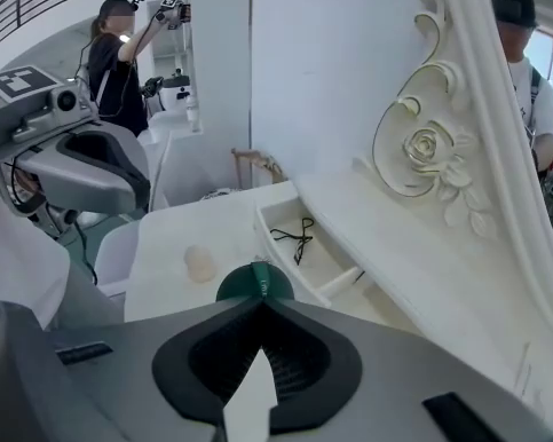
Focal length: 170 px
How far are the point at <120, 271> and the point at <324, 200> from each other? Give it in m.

about 0.827 metres

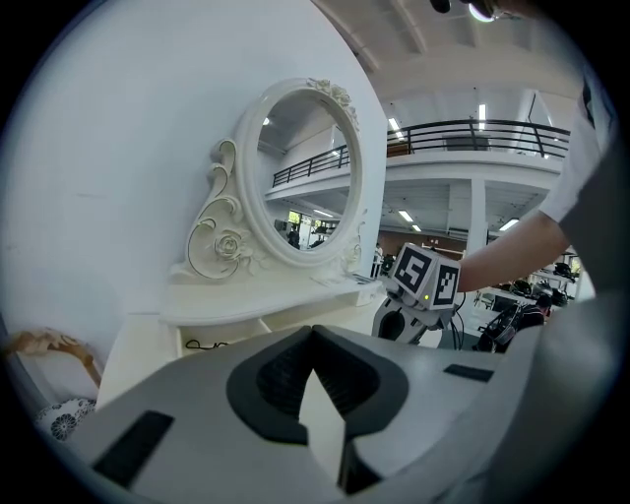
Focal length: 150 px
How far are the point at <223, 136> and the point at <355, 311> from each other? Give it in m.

about 0.667 metres

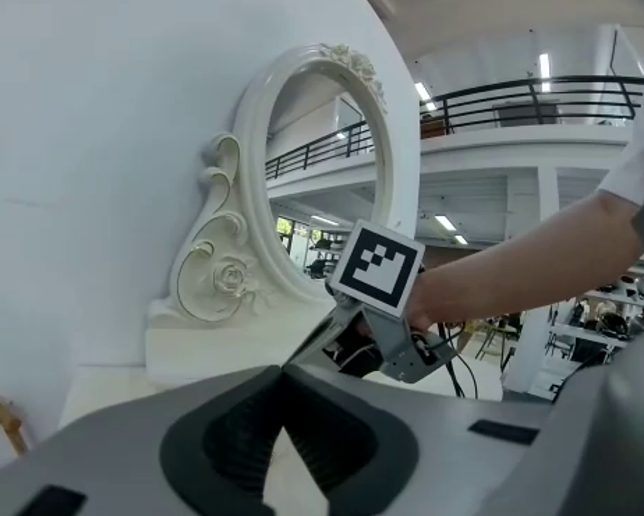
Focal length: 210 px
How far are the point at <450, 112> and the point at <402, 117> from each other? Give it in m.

about 2.994 metres

